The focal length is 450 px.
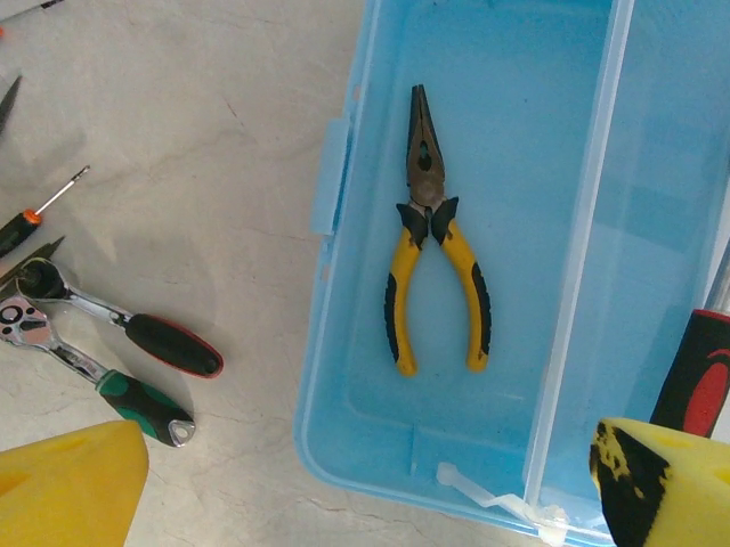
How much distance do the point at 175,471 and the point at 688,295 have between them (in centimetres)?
32.2

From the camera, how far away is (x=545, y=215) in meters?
0.249

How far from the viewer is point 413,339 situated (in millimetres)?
259

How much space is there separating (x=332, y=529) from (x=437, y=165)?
8.89 inches

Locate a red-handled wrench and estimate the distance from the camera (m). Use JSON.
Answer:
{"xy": [173, 345], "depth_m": 0.268}

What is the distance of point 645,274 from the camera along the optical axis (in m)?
0.242

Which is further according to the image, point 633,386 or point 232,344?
point 232,344

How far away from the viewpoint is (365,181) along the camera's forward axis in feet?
0.833

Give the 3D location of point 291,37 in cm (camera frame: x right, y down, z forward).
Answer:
(-4.2, -14.6, 27.2)

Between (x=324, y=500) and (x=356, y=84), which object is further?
(x=324, y=500)

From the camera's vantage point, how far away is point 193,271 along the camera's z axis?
0.284 meters

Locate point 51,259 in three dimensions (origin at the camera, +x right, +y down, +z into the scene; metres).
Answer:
(-0.206, -0.011, 0.298)

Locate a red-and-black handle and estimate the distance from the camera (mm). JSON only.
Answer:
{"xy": [696, 382], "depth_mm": 159}

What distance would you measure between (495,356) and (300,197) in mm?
148

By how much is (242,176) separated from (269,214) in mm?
30

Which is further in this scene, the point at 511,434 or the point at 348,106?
the point at 511,434

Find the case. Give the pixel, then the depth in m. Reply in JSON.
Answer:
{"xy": [342, 376], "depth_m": 0.265}

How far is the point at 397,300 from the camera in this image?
0.822ft

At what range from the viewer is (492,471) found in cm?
22.8

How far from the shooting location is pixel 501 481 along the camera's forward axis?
21.7 cm
